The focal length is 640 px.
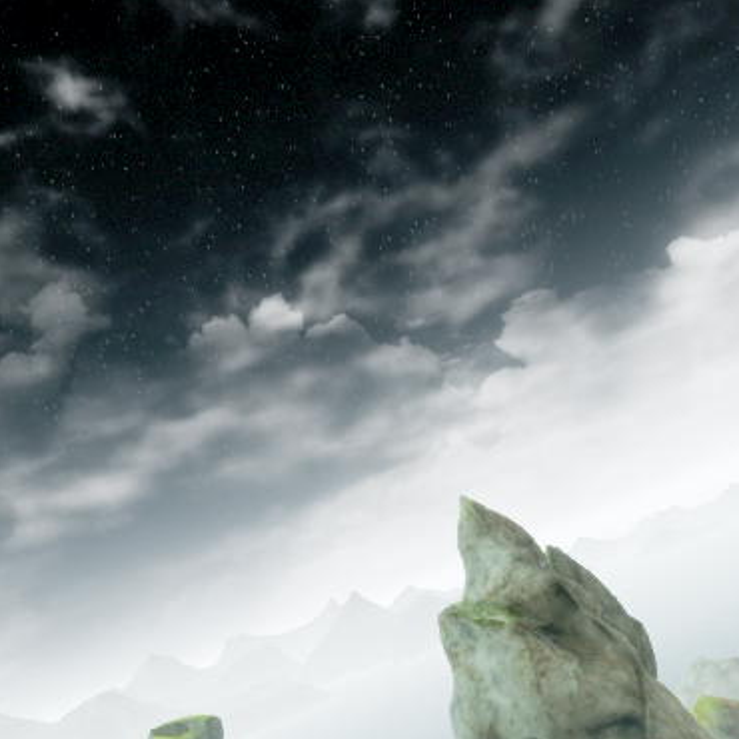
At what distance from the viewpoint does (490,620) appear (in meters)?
41.6

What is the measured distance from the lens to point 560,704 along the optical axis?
37.7 m

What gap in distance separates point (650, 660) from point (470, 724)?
18303 millimetres

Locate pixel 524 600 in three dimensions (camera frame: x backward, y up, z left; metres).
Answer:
(-41.56, -15.62, -10.39)

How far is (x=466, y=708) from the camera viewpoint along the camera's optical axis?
40.1m

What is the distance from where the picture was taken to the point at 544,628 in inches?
1610

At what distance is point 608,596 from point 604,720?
16726mm

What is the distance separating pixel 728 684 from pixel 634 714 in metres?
48.1

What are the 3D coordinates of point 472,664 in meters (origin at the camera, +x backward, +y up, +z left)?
(-41.27, -19.50, -6.90)

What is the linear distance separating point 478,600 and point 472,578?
5.67 ft

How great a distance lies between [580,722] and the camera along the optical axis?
3715cm

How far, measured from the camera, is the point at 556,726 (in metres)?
37.4

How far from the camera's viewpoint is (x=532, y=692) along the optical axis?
3846 centimetres

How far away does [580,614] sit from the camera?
135 feet

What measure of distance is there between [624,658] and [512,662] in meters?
6.91

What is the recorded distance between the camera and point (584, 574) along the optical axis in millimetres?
52999

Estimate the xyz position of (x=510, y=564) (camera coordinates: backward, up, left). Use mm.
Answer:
(-43149, -13780, -9840)
